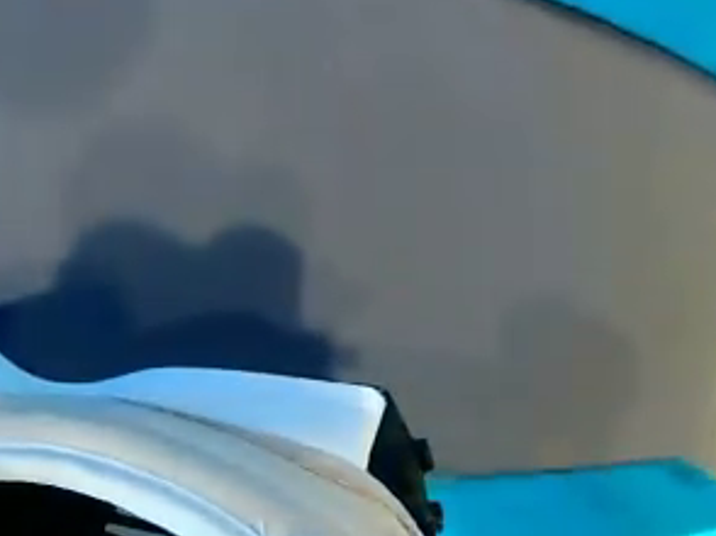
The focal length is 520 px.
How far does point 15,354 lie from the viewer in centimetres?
31.5

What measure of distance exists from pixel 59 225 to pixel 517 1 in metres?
0.37

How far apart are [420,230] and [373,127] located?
80mm

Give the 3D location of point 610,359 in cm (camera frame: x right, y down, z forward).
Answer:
(21.9, 7.5, 40.4)

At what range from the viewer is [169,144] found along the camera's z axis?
0.33 meters

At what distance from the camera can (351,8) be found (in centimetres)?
33.8

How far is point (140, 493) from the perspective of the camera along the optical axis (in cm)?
7.6

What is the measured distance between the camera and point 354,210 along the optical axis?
354 mm

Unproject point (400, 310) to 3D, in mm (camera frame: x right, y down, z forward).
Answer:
(31, 30, 366)

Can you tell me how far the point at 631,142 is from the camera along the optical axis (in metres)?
0.39

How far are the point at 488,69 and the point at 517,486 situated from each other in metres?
0.33

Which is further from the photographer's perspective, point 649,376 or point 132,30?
point 649,376

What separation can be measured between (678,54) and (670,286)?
224 millimetres

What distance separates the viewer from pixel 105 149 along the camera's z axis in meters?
0.32

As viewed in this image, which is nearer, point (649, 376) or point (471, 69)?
point (471, 69)

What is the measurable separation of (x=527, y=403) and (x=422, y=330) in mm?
113

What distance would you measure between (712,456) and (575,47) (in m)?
1.74

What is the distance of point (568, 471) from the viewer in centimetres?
40.4

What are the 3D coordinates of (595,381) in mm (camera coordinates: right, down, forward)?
(205, 94, 403)

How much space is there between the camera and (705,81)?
0.40m
